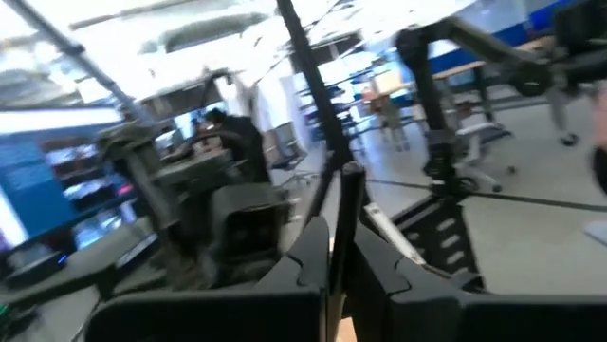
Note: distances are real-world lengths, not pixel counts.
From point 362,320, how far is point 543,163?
3.097 metres

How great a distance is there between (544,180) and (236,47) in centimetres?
389.0

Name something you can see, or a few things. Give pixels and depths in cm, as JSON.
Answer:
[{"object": "thin brush", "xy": [348, 218], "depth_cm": 8.0}]

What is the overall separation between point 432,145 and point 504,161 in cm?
265.3

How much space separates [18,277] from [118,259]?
0.284 meters

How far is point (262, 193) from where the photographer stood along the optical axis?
9.22 inches

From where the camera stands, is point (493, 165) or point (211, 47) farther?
point (211, 47)

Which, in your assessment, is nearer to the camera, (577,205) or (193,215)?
(193,215)

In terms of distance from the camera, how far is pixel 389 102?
4.113 metres

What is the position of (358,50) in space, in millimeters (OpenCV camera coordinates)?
(773, -1800, 4474)

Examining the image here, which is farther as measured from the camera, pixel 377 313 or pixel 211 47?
pixel 211 47

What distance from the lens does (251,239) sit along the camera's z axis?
0.748ft

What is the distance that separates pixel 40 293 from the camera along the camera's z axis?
2.827 feet

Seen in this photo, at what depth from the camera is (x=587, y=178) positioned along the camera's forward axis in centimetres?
206.8

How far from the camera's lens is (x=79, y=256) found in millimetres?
1031

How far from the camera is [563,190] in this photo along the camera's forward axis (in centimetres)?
203.1

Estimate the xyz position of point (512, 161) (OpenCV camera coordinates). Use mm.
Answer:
(1866, -111, 2752)

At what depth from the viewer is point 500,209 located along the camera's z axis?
209.9cm
